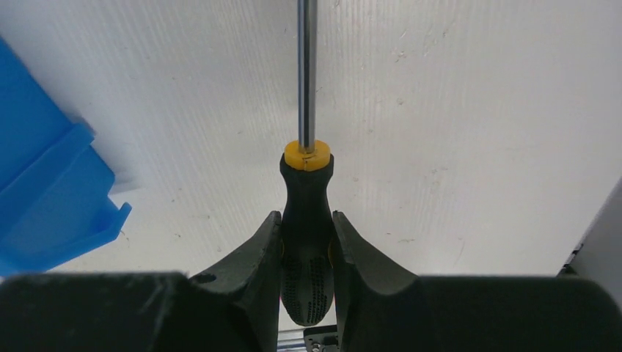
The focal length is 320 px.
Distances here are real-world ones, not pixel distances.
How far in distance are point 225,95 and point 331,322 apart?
13.96 inches

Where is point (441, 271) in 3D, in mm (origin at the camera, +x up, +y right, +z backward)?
(-112, 157, -380)

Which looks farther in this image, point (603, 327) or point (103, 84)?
point (103, 84)

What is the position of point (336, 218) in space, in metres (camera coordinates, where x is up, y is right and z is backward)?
(-0.016, 0.010, -0.130)

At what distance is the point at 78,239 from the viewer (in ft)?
0.683

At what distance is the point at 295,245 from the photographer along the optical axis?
129 millimetres

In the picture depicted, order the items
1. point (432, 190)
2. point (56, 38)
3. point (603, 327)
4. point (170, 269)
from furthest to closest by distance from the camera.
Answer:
point (170, 269) > point (432, 190) > point (56, 38) > point (603, 327)

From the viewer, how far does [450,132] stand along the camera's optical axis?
257 mm

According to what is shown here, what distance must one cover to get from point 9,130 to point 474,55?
299 mm

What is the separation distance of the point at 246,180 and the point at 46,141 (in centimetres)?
13.9

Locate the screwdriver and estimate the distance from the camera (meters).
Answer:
(306, 180), 0.120 meters

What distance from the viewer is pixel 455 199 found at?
30.5 cm

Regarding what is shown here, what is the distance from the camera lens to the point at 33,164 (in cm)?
18.7

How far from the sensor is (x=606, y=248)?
14.91 inches

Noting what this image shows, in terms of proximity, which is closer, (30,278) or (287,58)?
(30,278)

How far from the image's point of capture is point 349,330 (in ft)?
0.260

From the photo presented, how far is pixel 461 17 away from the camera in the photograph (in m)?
0.203

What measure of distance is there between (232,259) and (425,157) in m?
0.222

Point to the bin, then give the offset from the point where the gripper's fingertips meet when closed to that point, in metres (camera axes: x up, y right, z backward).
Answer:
[51,199], offset (0.005, -0.160, -0.046)
